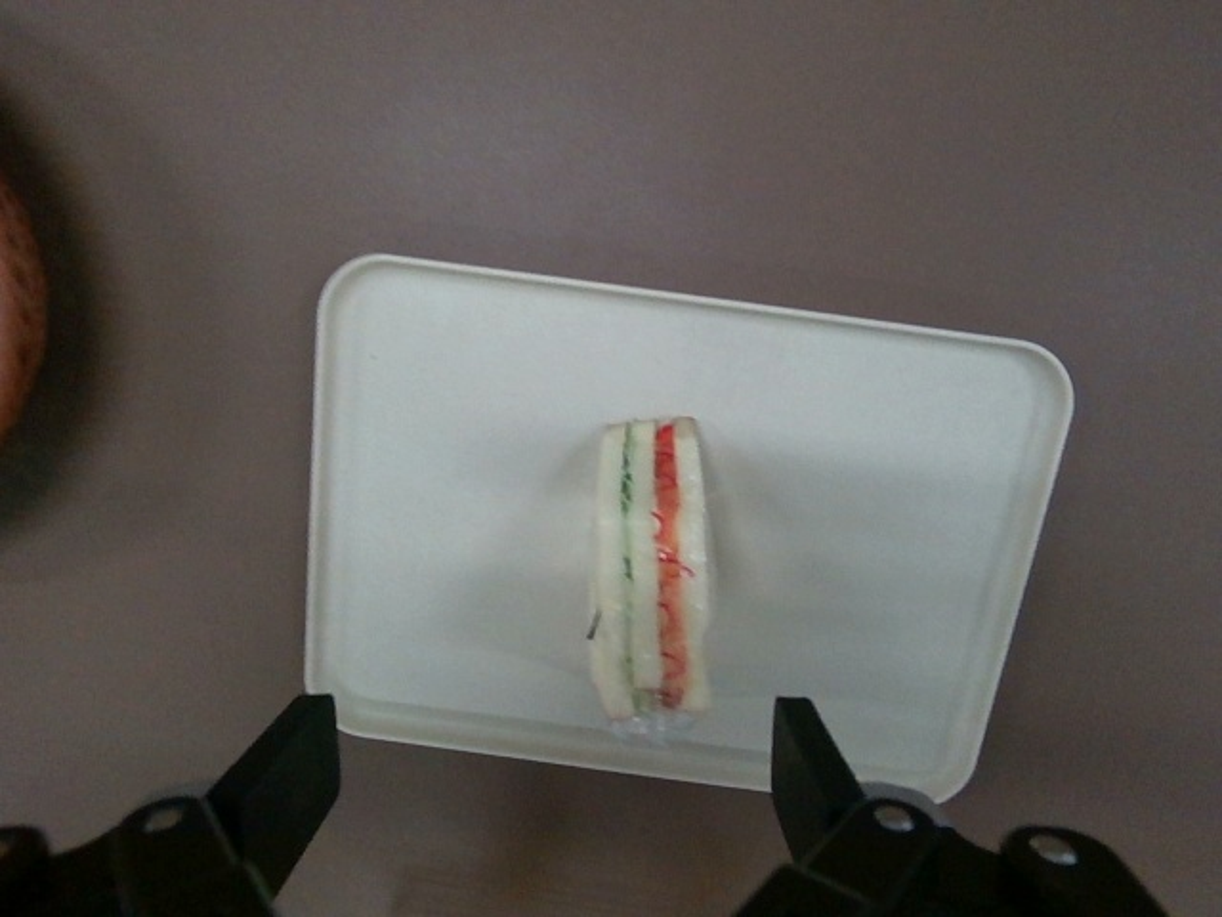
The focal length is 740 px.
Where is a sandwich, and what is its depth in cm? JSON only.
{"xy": [650, 577], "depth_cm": 32.9}
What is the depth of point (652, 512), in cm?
34.3
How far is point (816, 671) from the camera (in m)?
0.412
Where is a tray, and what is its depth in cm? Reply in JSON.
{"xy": [440, 480], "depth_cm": 39.5}
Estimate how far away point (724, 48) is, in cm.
34.5
